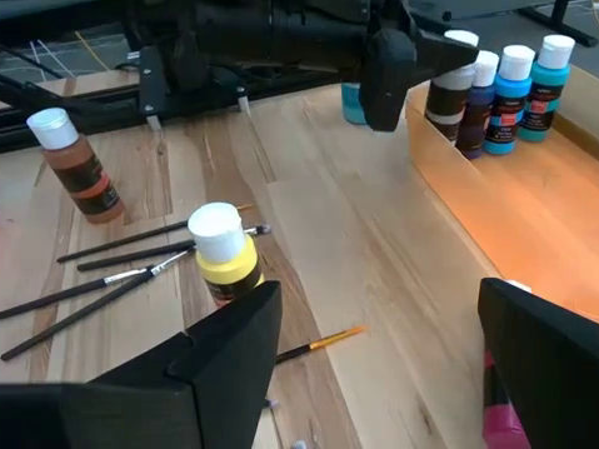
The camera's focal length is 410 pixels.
- Is the small brown bottle at pixel [70, 156] farther from or closer to the camera than the yellow bottle at pixel [225, 247]? State which.
a: farther
b: closer
- a
- From the camera's view, compared with the small brown bottle at pixel [70, 156], is the yellow bottle at pixel [225, 247] right or left?
a: left
b: right
- b
- Which way, up or down in the image, would the small brown bottle at pixel [70, 156] have to slide to end up at the yellow bottle at pixel [225, 247]?
a: down
b: up
- a
